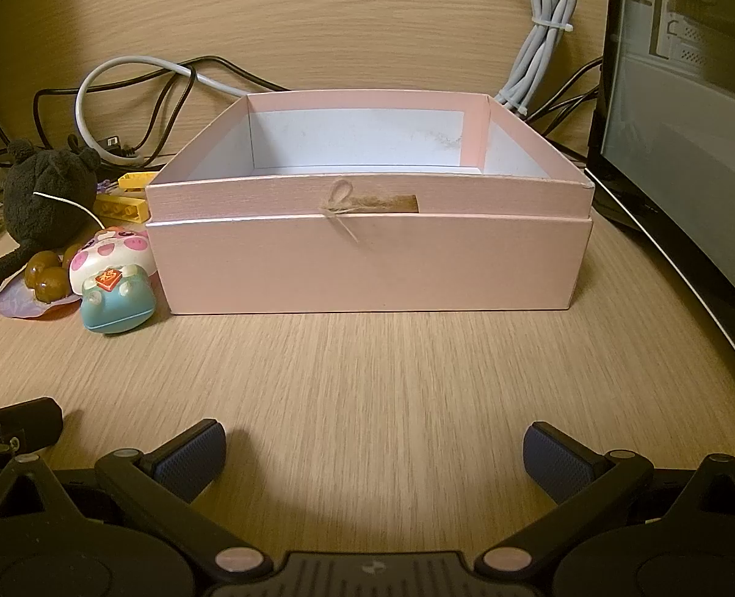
Of the pair the pink box at (x=368, y=249) and point (x=193, y=16), the one farther out is point (x=193, y=16).
Of the pair point (x=487, y=438) and point (x=550, y=172), the one farther out is point (x=550, y=172).
Of the pair point (x=386, y=321) and point (x=93, y=50), the one farther out is point (x=93, y=50).
Of the pair point (x=306, y=463) and point (x=403, y=314), the one farther out is point (x=403, y=314).
